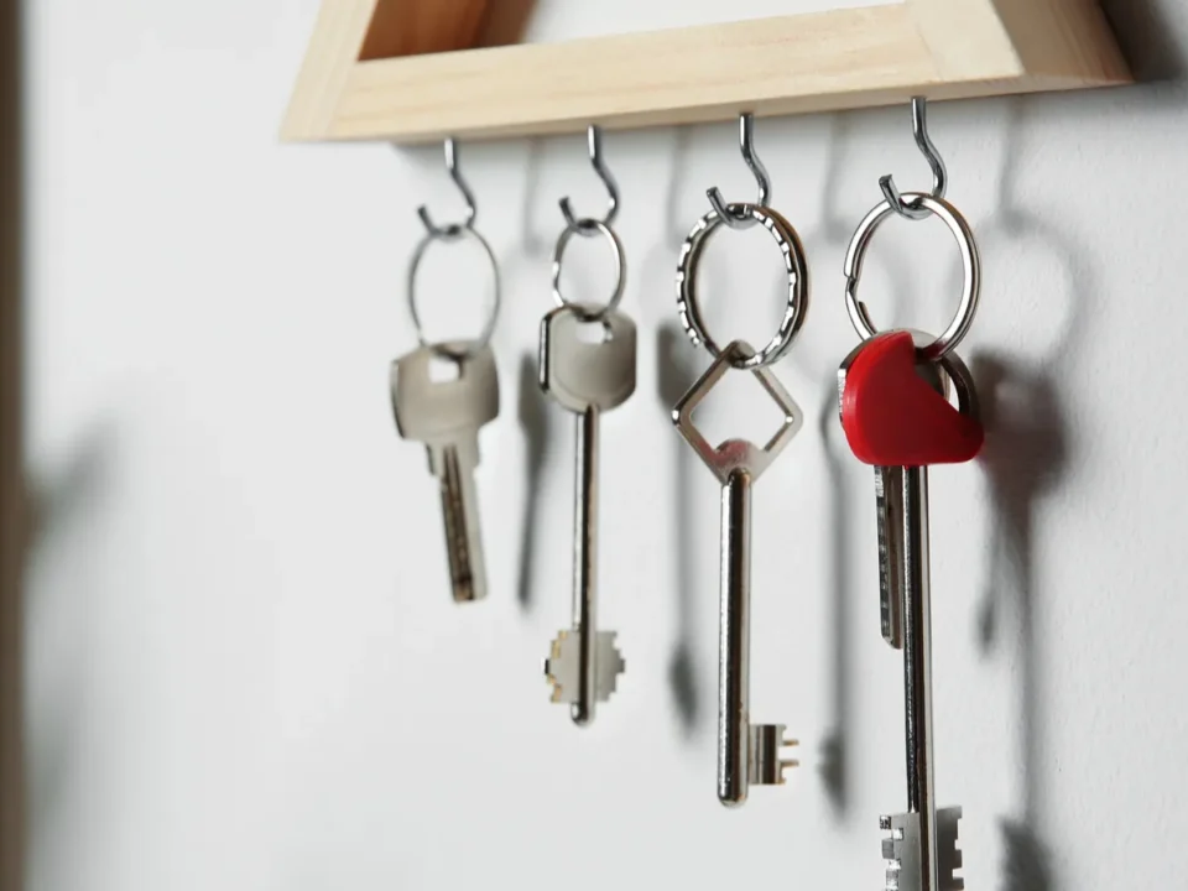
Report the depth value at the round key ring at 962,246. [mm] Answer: 413 mm
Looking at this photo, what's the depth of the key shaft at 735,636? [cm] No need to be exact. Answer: 43 cm
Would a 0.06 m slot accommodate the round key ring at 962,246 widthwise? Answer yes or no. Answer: Yes
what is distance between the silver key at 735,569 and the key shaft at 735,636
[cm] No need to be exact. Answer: 1 cm
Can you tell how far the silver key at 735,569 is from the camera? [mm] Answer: 434 mm
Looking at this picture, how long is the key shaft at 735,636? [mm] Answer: 59 mm
